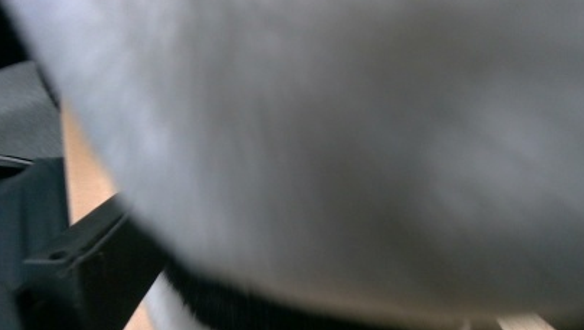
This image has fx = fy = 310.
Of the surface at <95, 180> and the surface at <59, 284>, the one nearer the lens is the surface at <59, 284>.
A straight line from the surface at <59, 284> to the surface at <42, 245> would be 12 inches long.
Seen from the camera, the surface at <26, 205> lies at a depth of 12 inches.
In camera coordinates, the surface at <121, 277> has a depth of 2 inches.
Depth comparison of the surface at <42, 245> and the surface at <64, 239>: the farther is the surface at <42, 245>.
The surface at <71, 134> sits 11 inches from the camera.
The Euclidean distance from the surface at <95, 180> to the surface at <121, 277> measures 9 inches.
